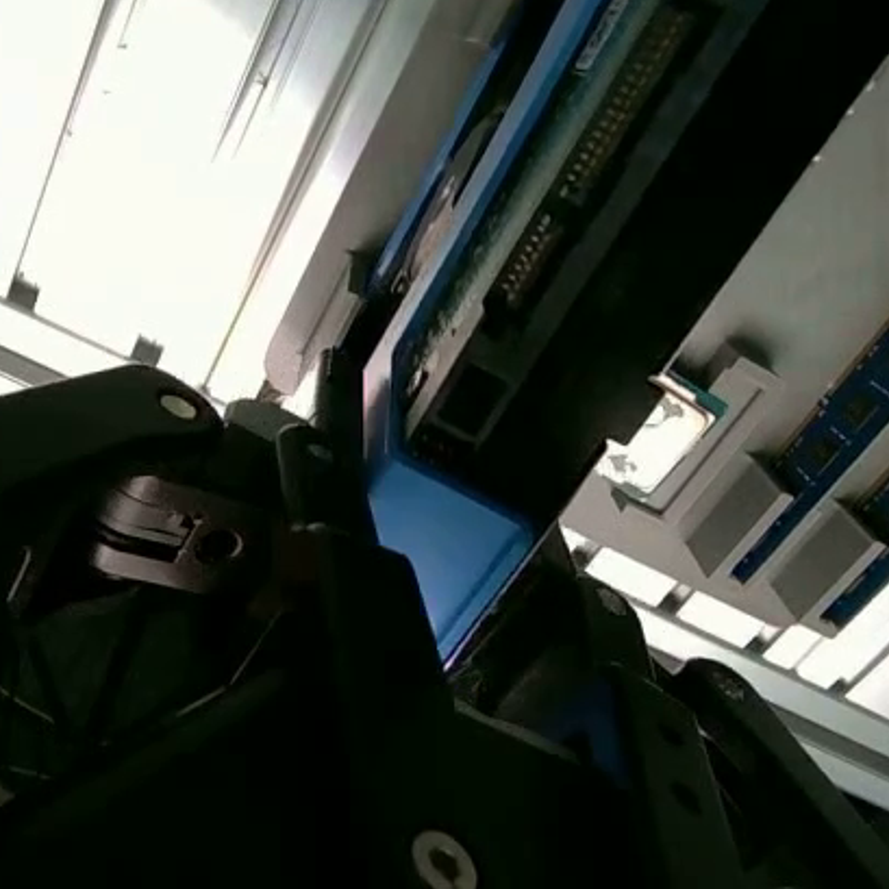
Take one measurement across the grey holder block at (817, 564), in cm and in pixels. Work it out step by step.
True size ≈ 3.4 cm
Endpoints: (782, 602), (858, 521)
Size in the image = √((858 - 782)² + (602 - 521)²) = 111 px
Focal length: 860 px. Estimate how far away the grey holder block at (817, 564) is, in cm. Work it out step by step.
Depth = focal length · true size / size in the image = 860 · 3.4 / 111 = 26.3 cm
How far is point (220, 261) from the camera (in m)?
0.251
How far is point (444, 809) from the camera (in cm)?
6.9
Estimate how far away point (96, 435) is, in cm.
9.6
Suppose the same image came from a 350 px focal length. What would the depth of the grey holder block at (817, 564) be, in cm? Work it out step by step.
Depth = focal length · true size / size in the image = 350 · 3.4 / 111 = 10.7 cm
